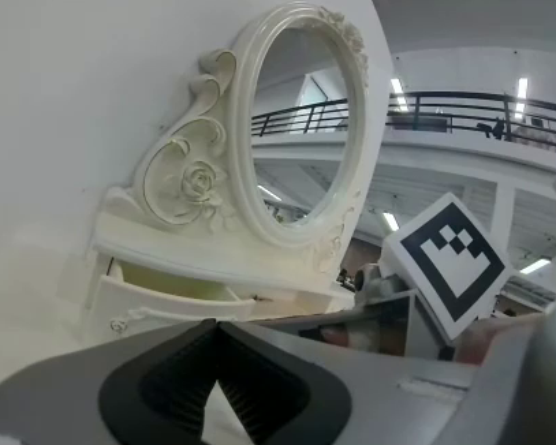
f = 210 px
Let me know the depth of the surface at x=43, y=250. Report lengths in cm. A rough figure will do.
17 centimetres

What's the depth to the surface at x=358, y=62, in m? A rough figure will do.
0.59 metres

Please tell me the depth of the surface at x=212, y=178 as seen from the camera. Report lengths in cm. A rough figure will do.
31 centimetres

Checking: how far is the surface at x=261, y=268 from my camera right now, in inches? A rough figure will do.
19 inches

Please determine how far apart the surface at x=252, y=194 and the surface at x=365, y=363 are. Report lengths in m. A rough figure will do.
0.35 metres

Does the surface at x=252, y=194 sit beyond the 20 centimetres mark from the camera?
yes

